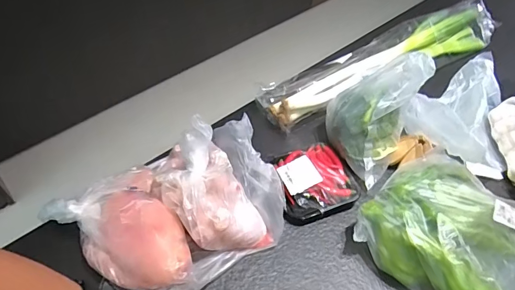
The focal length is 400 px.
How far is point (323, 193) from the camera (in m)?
0.69
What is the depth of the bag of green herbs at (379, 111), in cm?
69.2
